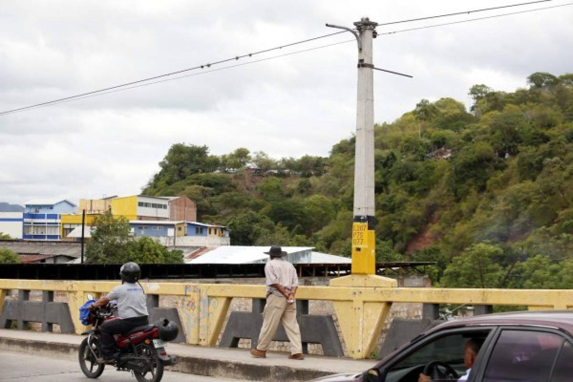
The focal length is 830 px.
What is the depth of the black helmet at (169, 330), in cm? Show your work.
Edges: (166, 318), (166, 341)
Real span: about 28.4 cm
Span in the image = 341 - 318 = 23 px
Depth = focal length * real span / span in the image = 830 * 28.4 / 23 = 1024.9 cm
